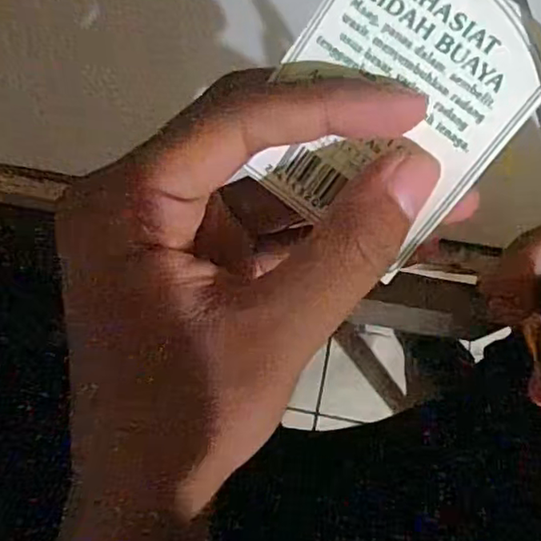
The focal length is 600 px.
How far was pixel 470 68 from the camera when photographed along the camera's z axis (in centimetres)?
13.9

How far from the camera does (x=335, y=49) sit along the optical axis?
0.143 meters

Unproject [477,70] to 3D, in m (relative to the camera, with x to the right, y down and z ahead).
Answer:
(0.050, -0.049, 0.139)

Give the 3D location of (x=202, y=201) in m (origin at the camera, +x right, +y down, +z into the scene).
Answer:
(-0.016, -0.017, 0.144)

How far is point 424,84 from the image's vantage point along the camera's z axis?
14.3 cm

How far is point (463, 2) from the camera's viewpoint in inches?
5.24

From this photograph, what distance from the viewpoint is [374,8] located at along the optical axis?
5.41 inches

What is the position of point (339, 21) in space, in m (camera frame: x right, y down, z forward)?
(0.017, -0.061, 0.140)

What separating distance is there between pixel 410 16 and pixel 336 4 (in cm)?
1.8

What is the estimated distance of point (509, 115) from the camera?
14.2cm

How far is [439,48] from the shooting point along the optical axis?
0.139 metres

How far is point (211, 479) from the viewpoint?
159mm

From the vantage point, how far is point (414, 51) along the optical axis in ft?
0.460
